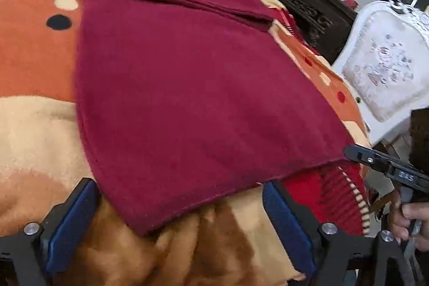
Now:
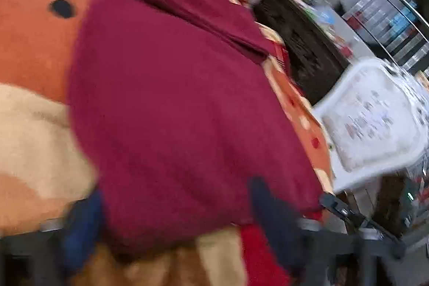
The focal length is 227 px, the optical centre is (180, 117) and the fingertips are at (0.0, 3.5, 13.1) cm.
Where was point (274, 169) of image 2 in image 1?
[300, 127]
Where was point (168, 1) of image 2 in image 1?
out of view
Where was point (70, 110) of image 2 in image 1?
[81, 105]
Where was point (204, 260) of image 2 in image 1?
[240, 222]
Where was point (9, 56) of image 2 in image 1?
[17, 73]
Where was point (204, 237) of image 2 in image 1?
[236, 200]
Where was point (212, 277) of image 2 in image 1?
[252, 240]
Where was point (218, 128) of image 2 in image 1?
[234, 98]
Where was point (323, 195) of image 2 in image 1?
[348, 147]
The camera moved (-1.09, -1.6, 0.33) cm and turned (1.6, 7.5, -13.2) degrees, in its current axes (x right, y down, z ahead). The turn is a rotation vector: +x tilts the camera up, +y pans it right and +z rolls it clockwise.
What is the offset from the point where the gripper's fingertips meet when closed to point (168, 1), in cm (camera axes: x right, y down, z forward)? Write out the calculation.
Match in image 1: out of view, so can't triangulate
Depth ≈ 29.4 cm
Right of the camera ≈ -1.7 cm
Down from the camera ≈ -16.6 cm
Offset = (right, down, depth) − fingertips = (-1.7, -16.6, 29.4) − (0.0, 3.5, 13.1) = (-1.7, -20.1, 16.3) cm
Would closing now pinch that exact spot? no
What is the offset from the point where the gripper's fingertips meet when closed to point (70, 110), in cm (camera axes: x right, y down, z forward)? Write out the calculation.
Match in image 1: (81, 105)
Lens distortion: noticeable, but triangulation still works here
Corrected for the turn = (81, 105) rotated by (-1.6, -7.5, 13.2) degrees = (49, 83)
Parallax in y = 83 − 110 = -27 px
Pixels from centre = 83 − 117 = -34 px
Depth = (focal length × move down − pixels from centre × move ahead) / parallax = (227 × (-1.6) − (-34) × 0.33) / (-27) = (-363.2 − (-11.22)) / (-27) = -351.98 / (-27) = 13.0 cm
Right of the camera ≈ -6.9 cm
Down from the camera ≈ -0.5 cm
Offset = (right, down, depth) − fingertips = (-6.9, -0.5, 13.0) − (0.0, 3.5, 13.1) = (-6.9, -4.0, -0.1) cm
Would closing now pinch that exact spot? no
